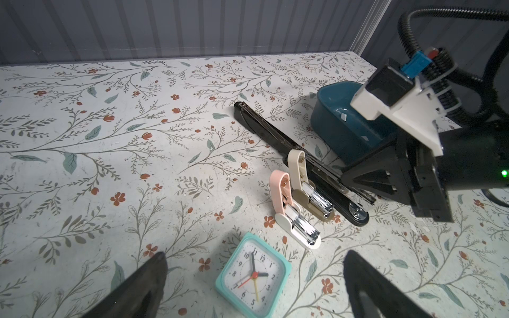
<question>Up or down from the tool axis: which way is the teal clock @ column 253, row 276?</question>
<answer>down</answer>
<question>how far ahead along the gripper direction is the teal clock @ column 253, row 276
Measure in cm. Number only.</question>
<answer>5.3</answer>
